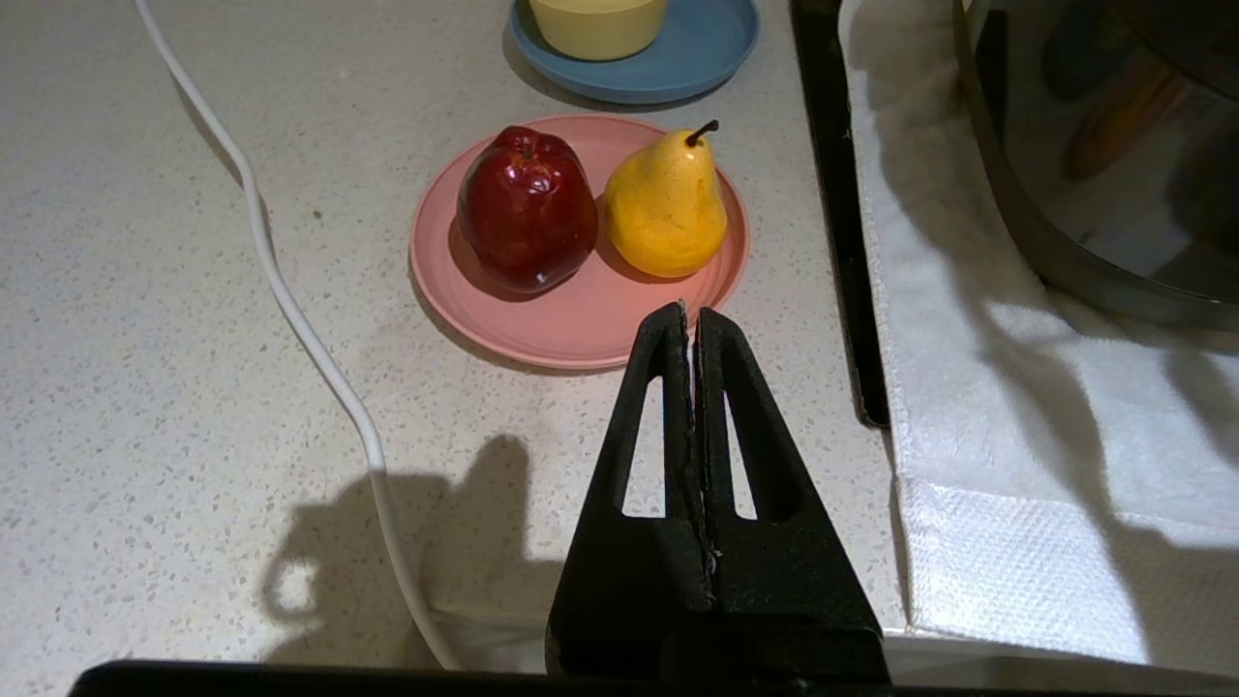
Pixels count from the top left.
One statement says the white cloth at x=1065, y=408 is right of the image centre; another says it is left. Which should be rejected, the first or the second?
the second
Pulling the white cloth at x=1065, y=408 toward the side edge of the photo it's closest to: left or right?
right
